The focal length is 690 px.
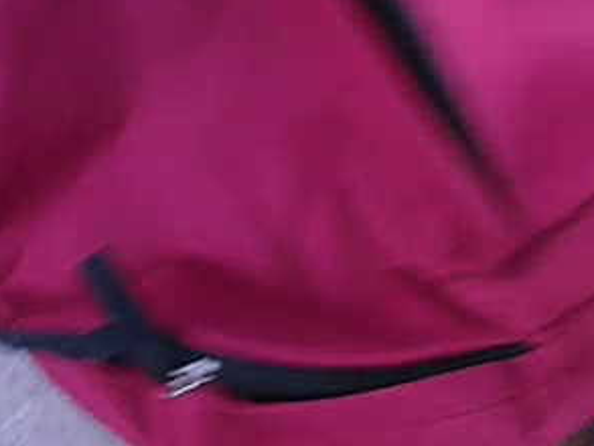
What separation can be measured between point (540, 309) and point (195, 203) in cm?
14.8

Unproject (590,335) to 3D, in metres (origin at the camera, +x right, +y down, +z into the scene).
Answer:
(0.118, 0.048, 0.259)

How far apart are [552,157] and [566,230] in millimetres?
35

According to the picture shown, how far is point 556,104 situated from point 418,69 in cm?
5.3

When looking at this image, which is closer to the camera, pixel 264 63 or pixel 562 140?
pixel 562 140

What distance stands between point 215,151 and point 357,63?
71 mm

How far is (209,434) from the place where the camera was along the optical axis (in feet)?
0.81

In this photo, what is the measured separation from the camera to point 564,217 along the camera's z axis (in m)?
0.26

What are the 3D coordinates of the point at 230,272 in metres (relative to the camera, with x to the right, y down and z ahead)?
(-0.027, 0.020, 0.278)

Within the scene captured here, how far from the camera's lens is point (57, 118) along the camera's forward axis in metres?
0.27

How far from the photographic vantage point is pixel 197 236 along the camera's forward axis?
283 millimetres

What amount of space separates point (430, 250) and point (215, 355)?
112 mm

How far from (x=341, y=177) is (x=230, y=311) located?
7.9 centimetres

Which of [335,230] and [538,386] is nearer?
[538,386]

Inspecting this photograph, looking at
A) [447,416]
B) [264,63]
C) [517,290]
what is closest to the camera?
[447,416]

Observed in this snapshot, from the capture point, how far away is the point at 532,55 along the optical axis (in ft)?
0.74

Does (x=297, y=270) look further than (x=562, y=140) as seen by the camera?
Yes

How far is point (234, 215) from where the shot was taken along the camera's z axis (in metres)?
0.29

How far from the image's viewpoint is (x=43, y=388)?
0.29 m

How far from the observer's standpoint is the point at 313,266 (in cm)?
28.3

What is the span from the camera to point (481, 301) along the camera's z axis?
10.67 inches

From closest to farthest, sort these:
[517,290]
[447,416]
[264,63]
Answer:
[447,416] → [517,290] → [264,63]

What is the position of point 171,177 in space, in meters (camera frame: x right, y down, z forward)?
(-0.053, -0.019, 0.288)
